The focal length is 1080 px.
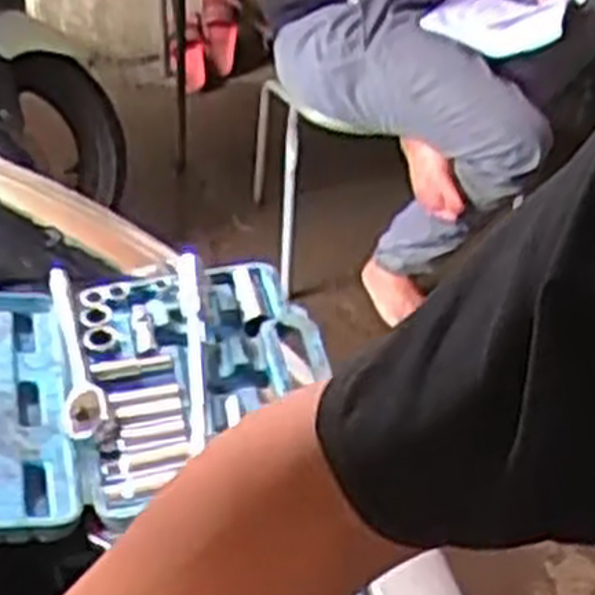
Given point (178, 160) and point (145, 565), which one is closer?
point (145, 565)

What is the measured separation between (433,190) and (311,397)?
168.4cm

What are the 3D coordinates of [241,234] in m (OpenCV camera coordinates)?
(-0.138, -0.152, 2.690)

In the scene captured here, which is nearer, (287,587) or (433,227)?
(287,587)

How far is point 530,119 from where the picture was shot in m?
1.968

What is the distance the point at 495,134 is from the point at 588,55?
16.81 inches

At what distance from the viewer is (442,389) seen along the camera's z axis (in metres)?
0.368

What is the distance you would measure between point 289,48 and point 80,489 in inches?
61.35

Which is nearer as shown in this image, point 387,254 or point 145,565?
point 145,565

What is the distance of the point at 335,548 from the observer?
17.32 inches

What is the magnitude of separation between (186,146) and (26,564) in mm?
2135

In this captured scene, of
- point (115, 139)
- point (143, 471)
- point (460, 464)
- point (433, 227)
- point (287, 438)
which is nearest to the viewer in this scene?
point (460, 464)

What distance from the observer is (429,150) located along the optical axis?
208.7 cm

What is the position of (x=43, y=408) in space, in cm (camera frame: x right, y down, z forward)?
(-19.4, 8.5, 82.1)

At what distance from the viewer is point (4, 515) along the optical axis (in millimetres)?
737

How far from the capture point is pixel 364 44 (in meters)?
2.084

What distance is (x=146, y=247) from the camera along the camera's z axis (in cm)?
104.4

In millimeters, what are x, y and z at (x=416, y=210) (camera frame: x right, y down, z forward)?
(234, -170, 2161)

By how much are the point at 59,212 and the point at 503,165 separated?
1.175 m

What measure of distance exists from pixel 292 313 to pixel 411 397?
50.8cm

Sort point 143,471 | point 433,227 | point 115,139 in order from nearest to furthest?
1. point 143,471
2. point 433,227
3. point 115,139

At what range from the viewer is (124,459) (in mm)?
785

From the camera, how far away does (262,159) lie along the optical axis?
8.819 ft
